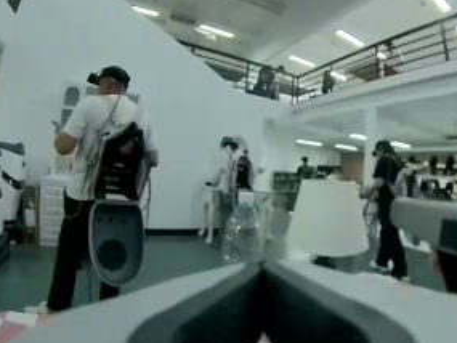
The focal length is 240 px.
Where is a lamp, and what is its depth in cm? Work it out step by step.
Pixel: (327, 225)
Edge pixels: (327, 180), (327, 255)
Span in pixels = 255 - 180 = 75 px
Actual span ≈ 17.0 cm
Depth = focal length * actual span / span in pixels = 240 * 17.0 / 75 = 54.4 cm
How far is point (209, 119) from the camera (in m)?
3.260
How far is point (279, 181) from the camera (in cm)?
602.6
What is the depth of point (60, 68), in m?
2.272
